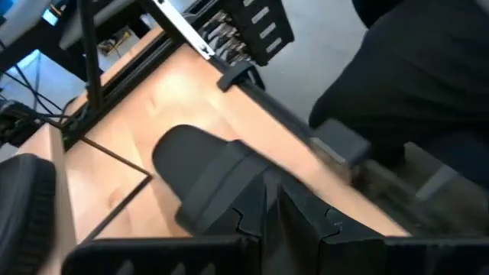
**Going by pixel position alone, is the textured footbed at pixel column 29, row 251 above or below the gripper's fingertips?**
In the picture, the textured footbed at pixel column 29, row 251 is below the gripper's fingertips.

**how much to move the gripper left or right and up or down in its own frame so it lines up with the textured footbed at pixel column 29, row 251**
Aligning the claw with the textured footbed at pixel column 29, row 251 in the gripper's frame takes 144 mm to the left and 61 mm down.

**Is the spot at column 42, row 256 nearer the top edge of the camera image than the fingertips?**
No.

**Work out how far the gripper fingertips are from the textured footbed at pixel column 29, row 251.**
Around 158 mm to the textured footbed at pixel column 29, row 251.

